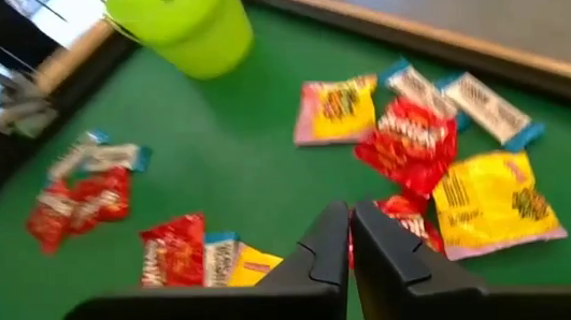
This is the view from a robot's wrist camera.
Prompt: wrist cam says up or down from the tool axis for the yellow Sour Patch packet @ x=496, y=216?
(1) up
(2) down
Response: 2

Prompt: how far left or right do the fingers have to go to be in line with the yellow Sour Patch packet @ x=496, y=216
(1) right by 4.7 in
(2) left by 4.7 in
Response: 1

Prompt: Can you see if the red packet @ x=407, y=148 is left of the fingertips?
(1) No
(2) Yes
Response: 1

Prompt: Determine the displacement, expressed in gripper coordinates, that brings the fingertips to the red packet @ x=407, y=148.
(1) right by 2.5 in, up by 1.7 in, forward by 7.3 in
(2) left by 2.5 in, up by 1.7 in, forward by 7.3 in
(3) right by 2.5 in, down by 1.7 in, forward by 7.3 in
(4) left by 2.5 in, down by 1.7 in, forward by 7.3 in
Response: 3

